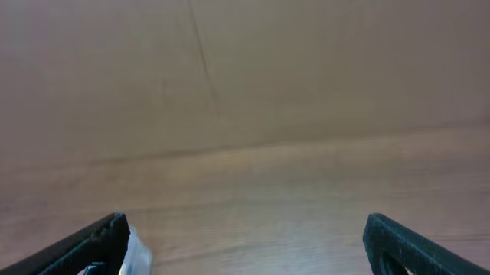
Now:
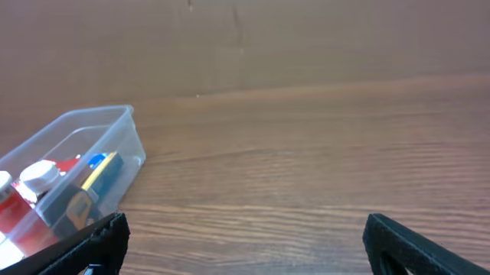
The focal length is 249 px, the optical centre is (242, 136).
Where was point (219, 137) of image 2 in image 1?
[214, 224]
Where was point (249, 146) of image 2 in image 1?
[242, 238]
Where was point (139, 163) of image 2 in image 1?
[148, 262]
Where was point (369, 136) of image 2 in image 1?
[342, 224]
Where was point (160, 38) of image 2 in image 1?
[140, 114]
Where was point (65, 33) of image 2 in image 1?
[40, 113]
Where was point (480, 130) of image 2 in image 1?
[429, 217]
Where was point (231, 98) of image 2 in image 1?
[218, 165]
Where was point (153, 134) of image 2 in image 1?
[153, 220]
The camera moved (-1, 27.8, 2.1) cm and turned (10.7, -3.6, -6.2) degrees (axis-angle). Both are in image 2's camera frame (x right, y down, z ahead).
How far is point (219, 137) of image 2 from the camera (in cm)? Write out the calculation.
Same point in image 1: (214, 224)
Lens distortion: small
Corrected for the turn = (214, 224) rotated by (-10.7, 3.6, 6.2) degrees = (215, 277)
Disparity in y = 277 - 137 = 140 px
Pixels from centre = 277 - 136 = 141 px
Depth = (focal length * move down - pixels from centre * move ahead) / disparity = (249 * 27.8 - 141 * 2.1) / 140 = (6922.2 - 296.1) / 140 = 6626.1 / 140 = 47.3 cm
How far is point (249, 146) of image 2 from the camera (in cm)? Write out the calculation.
Same point in image 1: (242, 238)
Lens distortion: small
Corrected for the turn = (242, 238) rotated by (-10.7, 3.6, 6.2) degrees = (244, 298)
Disparity in y = 298 - 146 = 152 px
Pixels from centre = 298 - 136 = 162 px
Depth = (focal length * move down - pixels from centre * move ahead) / disparity = (249 * 27.8 - 162 * 2.1) / 152 = (6922.2 - 340.2) / 152 = 6582 / 152 = 43.3 cm
